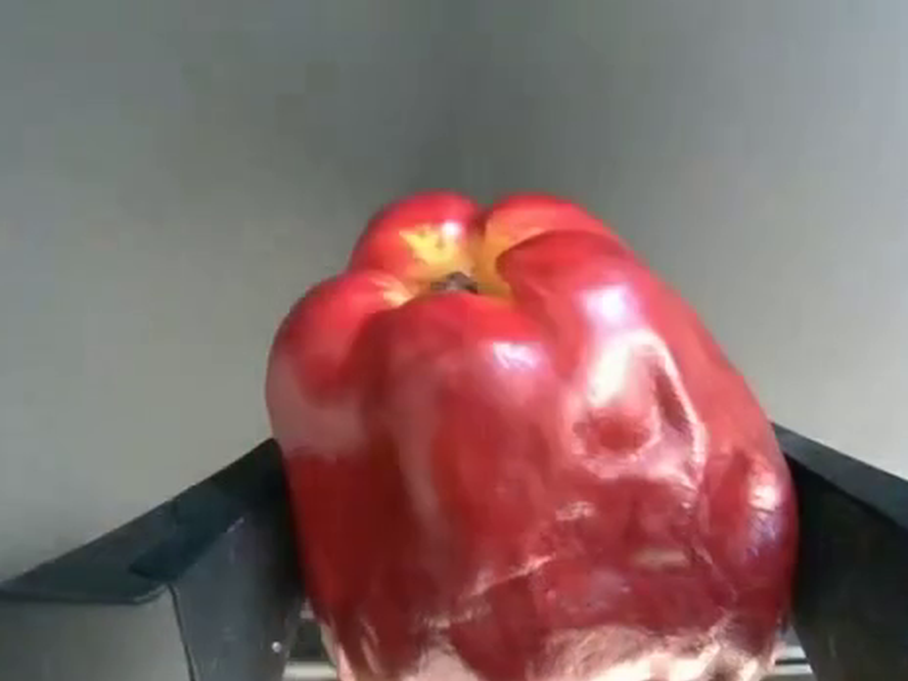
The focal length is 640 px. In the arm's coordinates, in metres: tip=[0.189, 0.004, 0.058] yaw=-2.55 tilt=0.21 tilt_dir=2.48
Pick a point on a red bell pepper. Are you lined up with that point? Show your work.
Red bell pepper: at (533, 460)
Where the gripper would land: (552, 461)
Error right in the image ≈ -0.008 m
Error up in the image ≈ 0.028 m
Image right, in the arm's axes = (cos(yaw), sin(yaw)) = (cos(-2.55), sin(-2.55)) = (-0.830, -0.558)
Image up, in the arm's axes = (-sin(yaw), cos(yaw)) = (0.558, -0.830)
Move = error right × image right + error up × image up = -0.008 × (-0.830, -0.558) + 0.028 × (0.558, -0.830) = (0.022, -0.019) m
New position = tip + move = (0.189, 0.004) + (0.022, -0.019) = (0.211, -0.015) m
Distance to move = √(0.022² + (-0.019)²) = 0.029 m
Lined up (within 0.02 m)? 0.029 ≥ 0.02, so no
